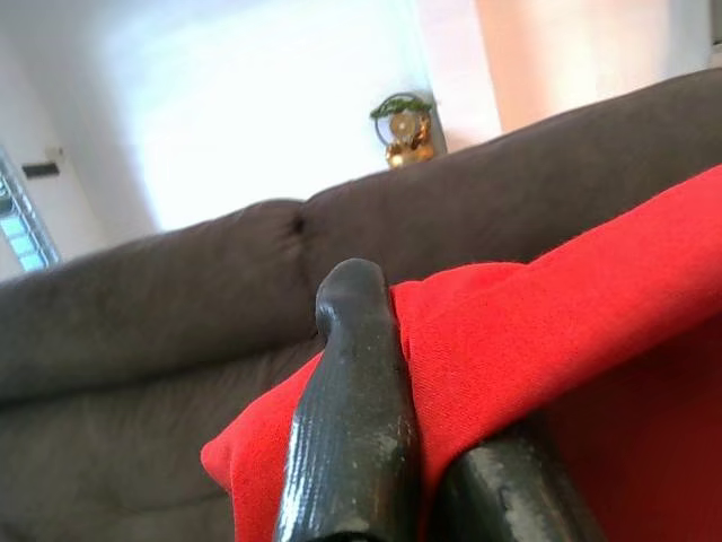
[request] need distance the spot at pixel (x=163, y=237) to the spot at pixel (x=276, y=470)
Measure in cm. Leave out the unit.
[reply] 71.9
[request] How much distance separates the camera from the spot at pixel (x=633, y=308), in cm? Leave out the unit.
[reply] 5.4
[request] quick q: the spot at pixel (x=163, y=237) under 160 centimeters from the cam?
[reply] yes
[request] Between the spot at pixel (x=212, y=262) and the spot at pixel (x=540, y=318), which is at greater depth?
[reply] spot at pixel (x=212, y=262)
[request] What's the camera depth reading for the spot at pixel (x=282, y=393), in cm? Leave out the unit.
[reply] 8.5
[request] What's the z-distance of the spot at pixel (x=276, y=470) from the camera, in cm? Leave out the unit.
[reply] 6.9
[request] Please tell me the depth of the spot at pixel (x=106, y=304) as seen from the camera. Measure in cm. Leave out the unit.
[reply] 69.8
